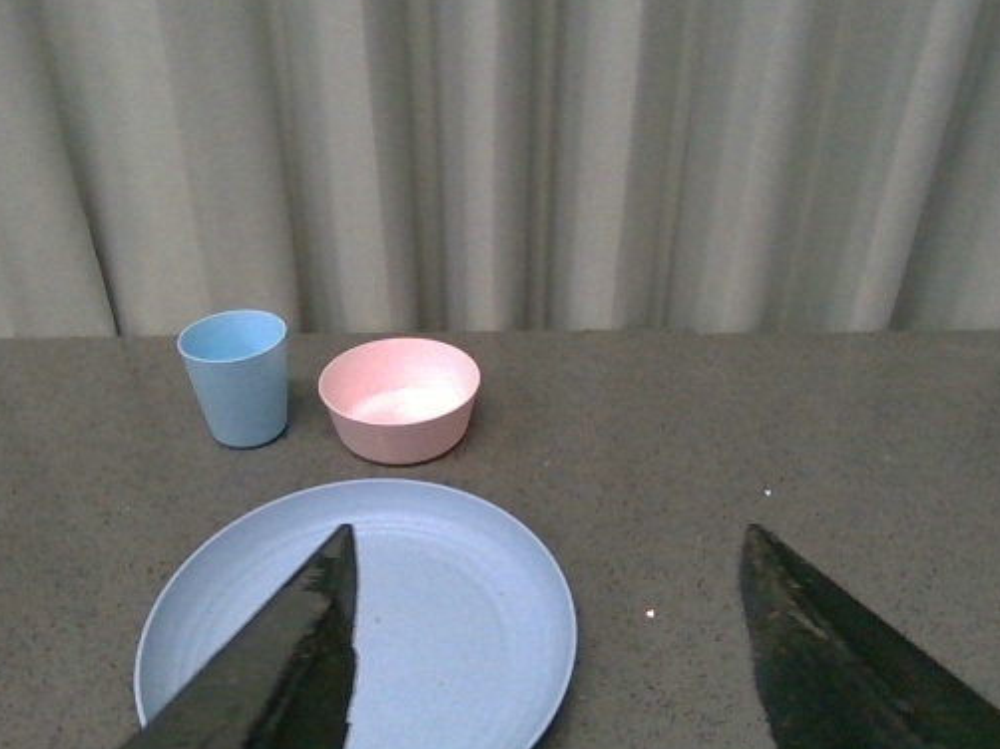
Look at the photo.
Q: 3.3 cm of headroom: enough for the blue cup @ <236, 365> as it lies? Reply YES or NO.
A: NO
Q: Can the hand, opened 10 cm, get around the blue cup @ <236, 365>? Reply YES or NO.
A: YES
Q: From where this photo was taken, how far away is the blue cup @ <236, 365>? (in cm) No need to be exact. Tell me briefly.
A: That's 55 cm.
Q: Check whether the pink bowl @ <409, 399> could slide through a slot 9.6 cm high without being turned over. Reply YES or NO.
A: YES
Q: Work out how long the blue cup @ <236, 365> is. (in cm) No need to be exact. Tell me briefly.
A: I make the blue cup @ <236, 365> about 10 cm.
